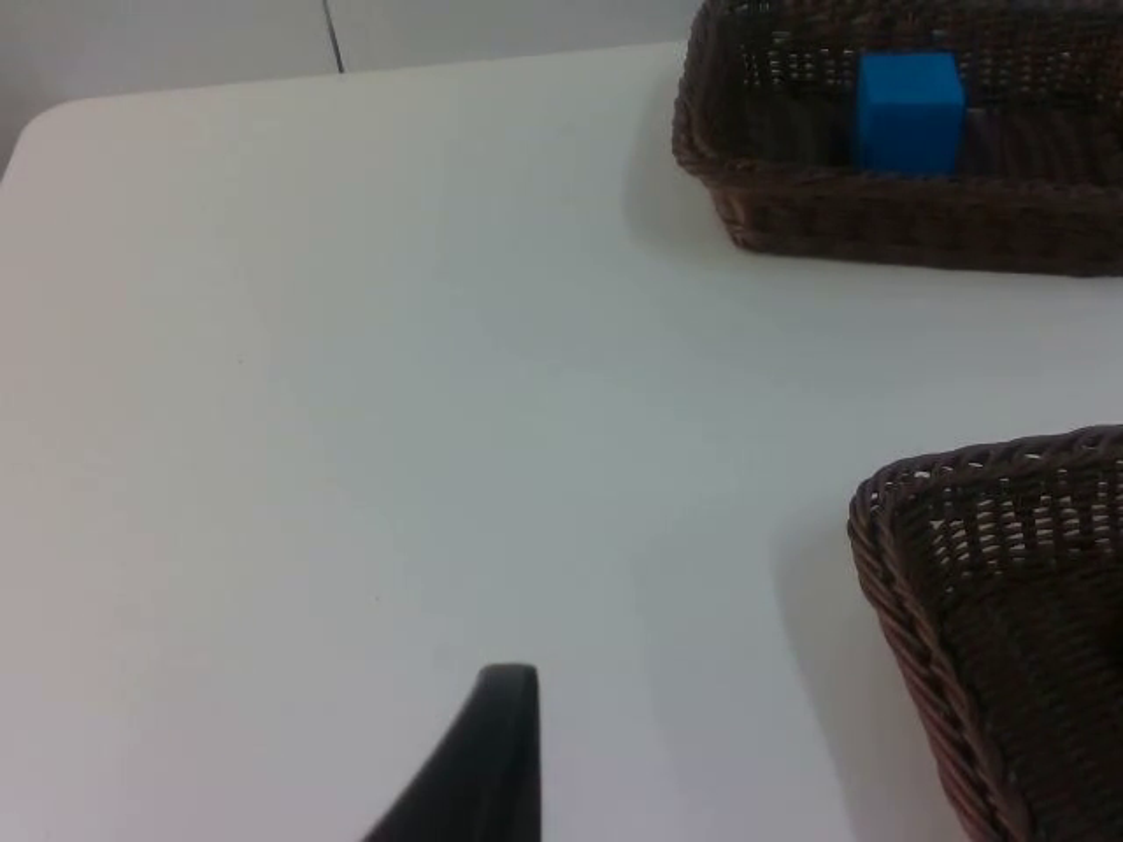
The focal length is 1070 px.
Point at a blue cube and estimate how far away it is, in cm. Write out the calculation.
Location: (911, 107)
Opposite edges: (854, 110), (963, 117)
Span in the image = sqrt((963 - 854)**2 + (117 - 110)**2) = 109 px
Real span ~ 5.6 cm
Distance = focal length * real span / span in the image = 1070 * 5.6 / 109 = 55.0 cm
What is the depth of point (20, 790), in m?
0.419
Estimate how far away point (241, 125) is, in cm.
71.3
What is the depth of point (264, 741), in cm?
42.8
